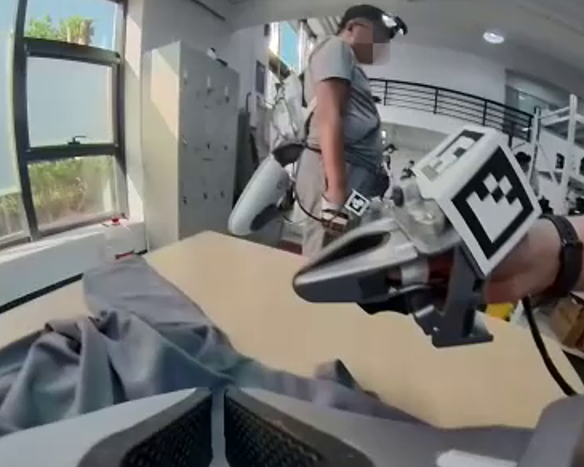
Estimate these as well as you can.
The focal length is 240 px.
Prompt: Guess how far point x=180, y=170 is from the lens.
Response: 1630 millimetres

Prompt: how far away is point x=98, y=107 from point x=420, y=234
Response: 2336 millimetres

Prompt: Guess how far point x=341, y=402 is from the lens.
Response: 200 millimetres

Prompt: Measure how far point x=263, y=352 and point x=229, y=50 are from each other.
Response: 3282 millimetres

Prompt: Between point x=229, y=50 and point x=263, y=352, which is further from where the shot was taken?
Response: point x=229, y=50

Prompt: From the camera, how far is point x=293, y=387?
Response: 215 millimetres

